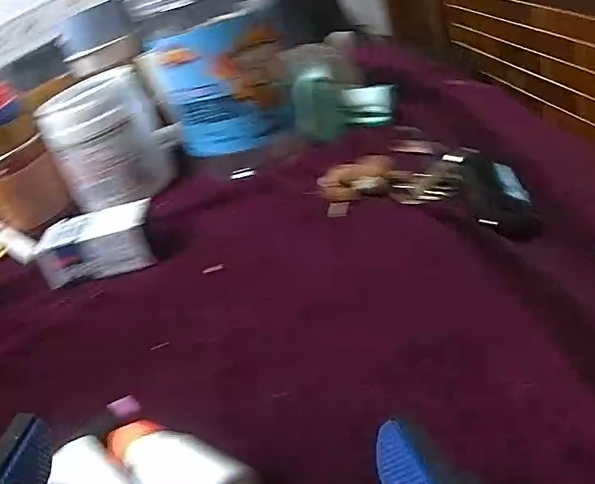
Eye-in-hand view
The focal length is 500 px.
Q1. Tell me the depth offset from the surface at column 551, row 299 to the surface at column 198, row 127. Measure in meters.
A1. approx. 0.154 m

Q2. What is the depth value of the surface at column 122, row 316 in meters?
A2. approx. 0.284 m

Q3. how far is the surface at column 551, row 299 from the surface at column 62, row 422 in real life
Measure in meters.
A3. approx. 0.250 m

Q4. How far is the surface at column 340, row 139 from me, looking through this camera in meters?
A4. approx. 0.392 m

